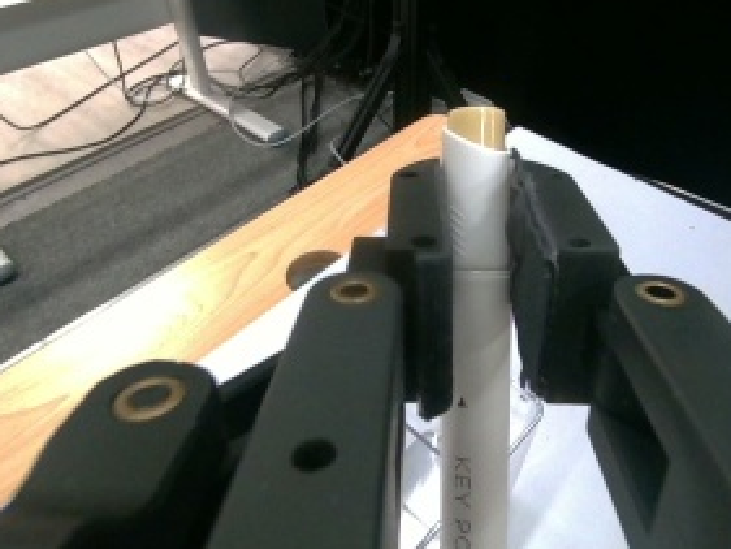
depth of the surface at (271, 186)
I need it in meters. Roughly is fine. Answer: 1.51 m.
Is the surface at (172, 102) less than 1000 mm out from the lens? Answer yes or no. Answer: No.
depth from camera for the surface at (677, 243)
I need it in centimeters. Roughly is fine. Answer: 41 cm.
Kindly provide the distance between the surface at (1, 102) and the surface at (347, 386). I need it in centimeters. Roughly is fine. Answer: 212 cm.
